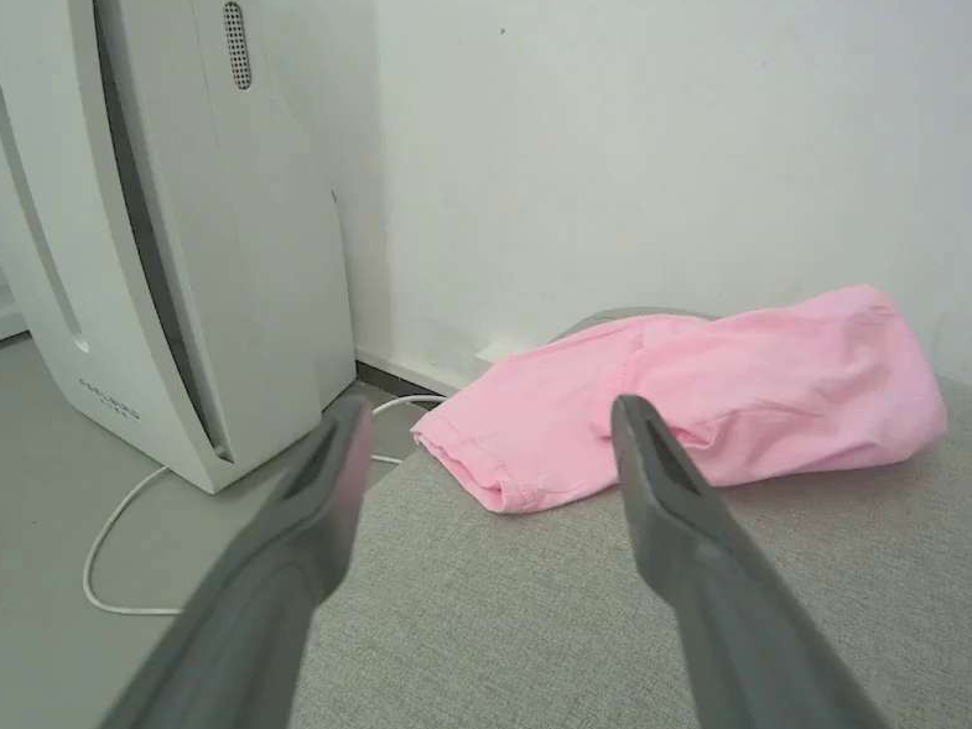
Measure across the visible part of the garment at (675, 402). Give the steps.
True span: about 30.7 cm
Endpoints: (416, 439), (928, 367)
Apparent span = sqrt((928 - 416)^2 + (439 - 367)^2) = 517 px
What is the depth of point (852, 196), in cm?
58.0
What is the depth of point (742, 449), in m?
0.293
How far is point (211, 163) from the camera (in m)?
0.658
